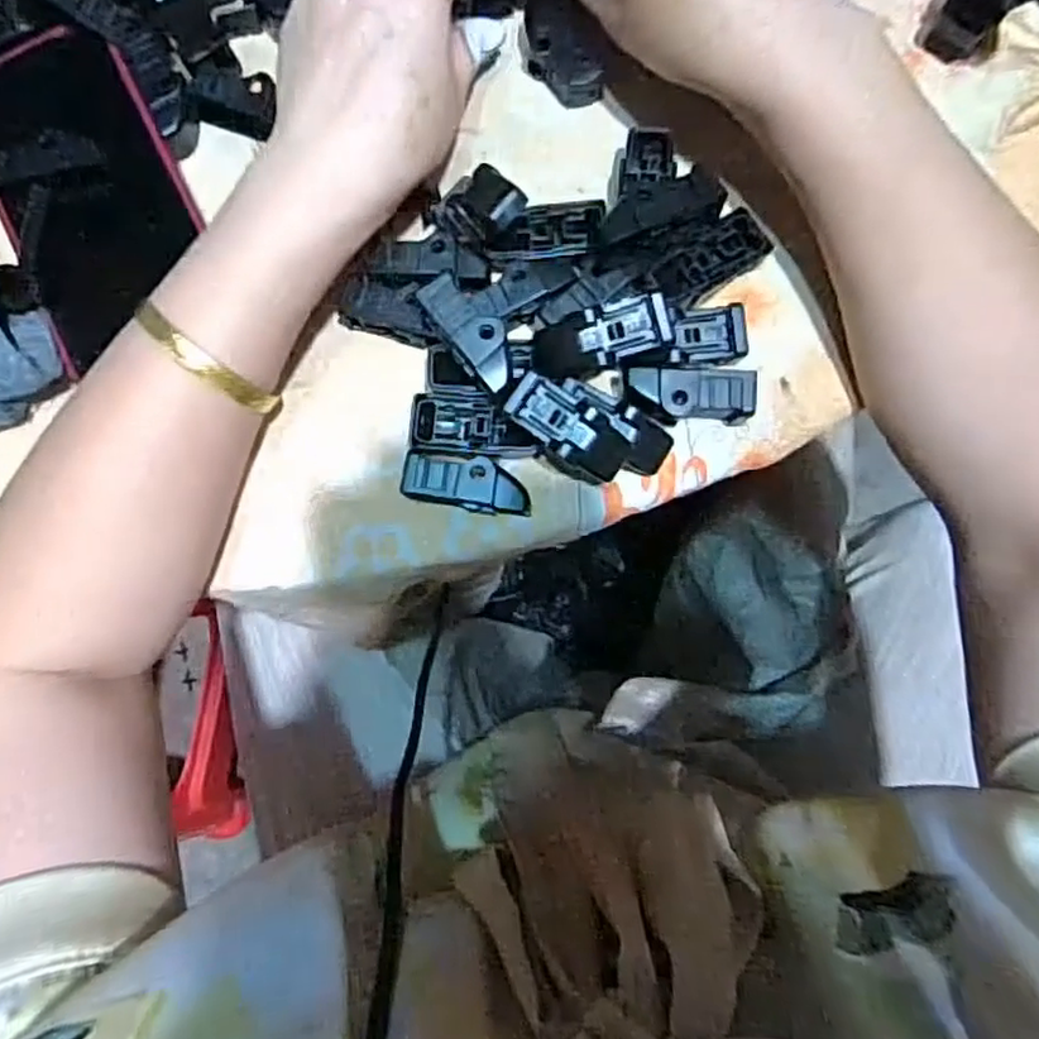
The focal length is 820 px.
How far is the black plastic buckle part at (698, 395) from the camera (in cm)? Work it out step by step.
Opposite edges: (625, 394), (757, 395)
Real size ≈ 5.0 cm
Size in pixels = √((757 - 625)² + (395 - 394)²) = 132 px
Distance from the camera = focal length × real size / size in pixels = 820 × 5.0 / 132 = 31.1 cm
